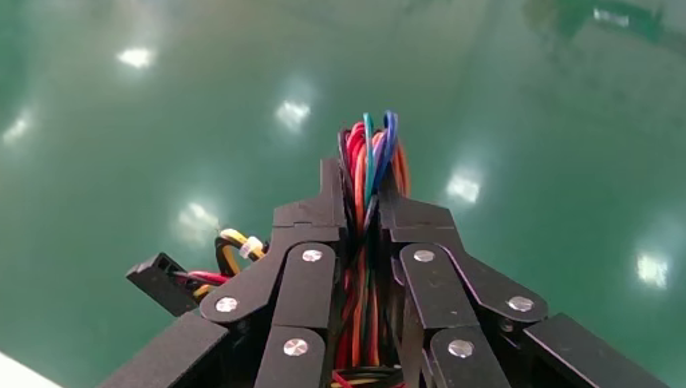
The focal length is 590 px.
nearer the camera, pixel x=532, y=150 or pixel x=612, y=254: pixel x=612, y=254
lens-to-pixel x=536, y=204 distance (metres): 2.28
camera-to-pixel x=621, y=332 distance (metres): 1.88
3D distance between pixel x=532, y=150 and pixel x=625, y=130 (metres): 0.66
greater camera distance (pixel x=54, y=84, pixel x=625, y=130): pixel x=625, y=130
depth to pixel x=481, y=205 (metres): 2.20
Distance (pixel x=621, y=332, pixel x=481, y=205) (metres): 0.62
pixel x=536, y=204 ↔ pixel x=612, y=254 distance (metres): 0.32
